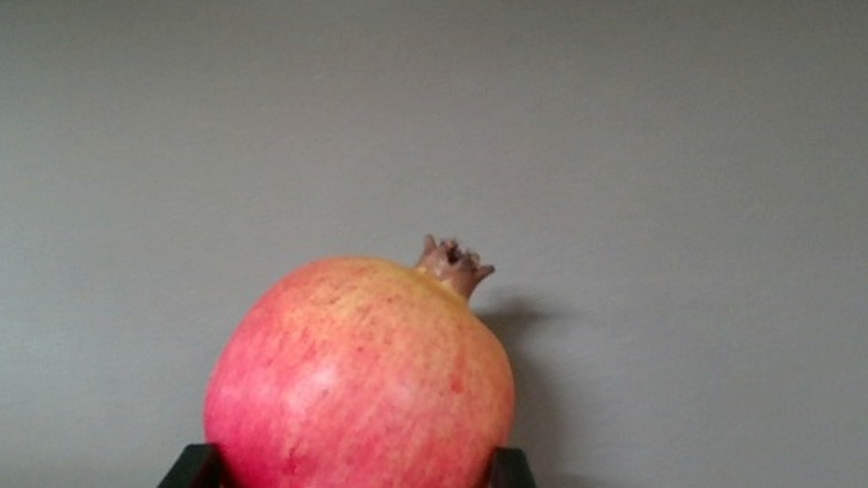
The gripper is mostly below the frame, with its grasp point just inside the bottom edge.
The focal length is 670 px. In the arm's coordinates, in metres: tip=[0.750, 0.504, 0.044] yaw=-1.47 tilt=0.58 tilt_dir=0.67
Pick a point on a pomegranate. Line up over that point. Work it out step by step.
Pomegranate: pixel (358, 398)
Where the gripper would land: (359, 478)
Offset right in the picture ≈ 0.015 m
Offset up in the picture ≈ 0.015 m
Picture right, in the arm's axes = (cos(yaw), sin(yaw)) = (cos(-1.47), sin(-1.47)) = (0.101, -0.995)
Picture up, in the arm's axes = (-sin(yaw), cos(yaw)) = (0.995, 0.101)
Move = offset right * picture right + offset up * picture up = 0.015 * (0.101, -0.995) + 0.015 * (0.995, 0.101) = (0.016, -0.013) m
Target = tip + move = (0.750, 0.504) + (0.016, -0.013) = (0.766, 0.491) m
Length of the move = sqrt(0.016^2 + (-0.013)^2) = 0.021 m
Lined up before moving (within 0.02 m)? 0.021 >= 0.02, so no
